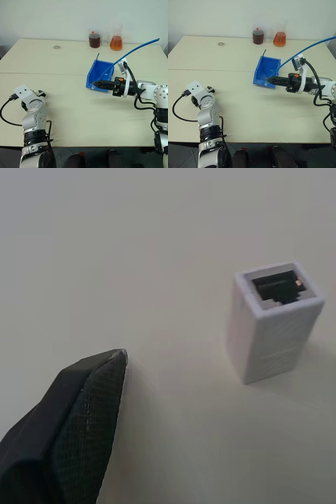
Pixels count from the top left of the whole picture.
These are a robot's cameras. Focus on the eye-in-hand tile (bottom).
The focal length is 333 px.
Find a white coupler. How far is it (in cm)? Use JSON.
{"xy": [273, 320], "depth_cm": 8.1}
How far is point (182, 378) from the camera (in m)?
0.102
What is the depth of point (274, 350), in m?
0.091
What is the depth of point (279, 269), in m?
0.085
